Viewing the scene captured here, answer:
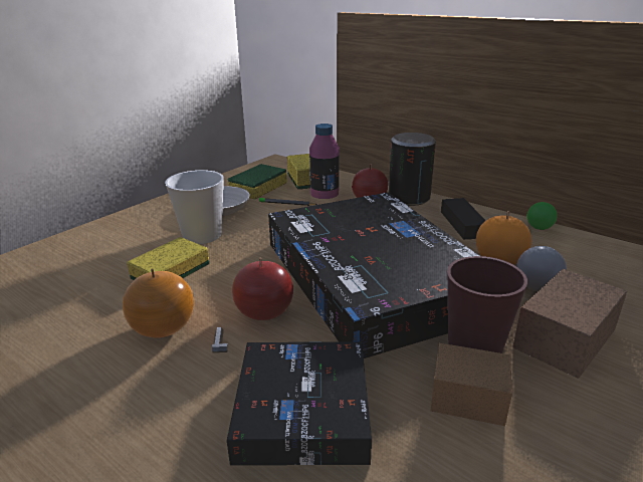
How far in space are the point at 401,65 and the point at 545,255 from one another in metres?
0.678

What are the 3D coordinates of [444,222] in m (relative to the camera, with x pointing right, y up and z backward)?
(0.197, 0.030, -0.811)

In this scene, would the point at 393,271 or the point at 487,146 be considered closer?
the point at 393,271

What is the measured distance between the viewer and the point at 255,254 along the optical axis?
2.376 ft

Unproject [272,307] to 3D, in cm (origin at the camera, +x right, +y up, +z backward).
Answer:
(-5.3, -7.3, -55.5)

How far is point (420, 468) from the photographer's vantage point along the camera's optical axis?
407 mm

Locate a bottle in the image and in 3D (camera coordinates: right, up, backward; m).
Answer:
(324, 163), at (0.004, 0.134, -0.871)

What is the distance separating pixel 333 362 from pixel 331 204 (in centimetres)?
32.2

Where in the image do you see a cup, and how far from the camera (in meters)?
(482, 310), 0.463 meters

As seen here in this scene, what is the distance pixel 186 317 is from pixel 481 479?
1.074 feet

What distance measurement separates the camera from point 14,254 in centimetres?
73.3

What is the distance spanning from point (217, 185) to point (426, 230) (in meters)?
0.299

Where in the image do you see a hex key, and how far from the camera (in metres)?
(218, 341), 0.539 metres

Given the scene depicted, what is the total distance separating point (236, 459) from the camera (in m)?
0.407

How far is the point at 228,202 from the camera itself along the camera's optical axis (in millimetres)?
883

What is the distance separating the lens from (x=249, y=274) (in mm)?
557

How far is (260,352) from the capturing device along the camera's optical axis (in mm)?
488

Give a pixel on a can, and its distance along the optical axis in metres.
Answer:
(412, 168), 0.836 metres

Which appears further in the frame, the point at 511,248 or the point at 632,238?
the point at 632,238

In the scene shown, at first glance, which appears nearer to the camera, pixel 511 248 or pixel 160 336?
pixel 160 336

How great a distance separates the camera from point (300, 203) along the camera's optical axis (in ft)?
2.871
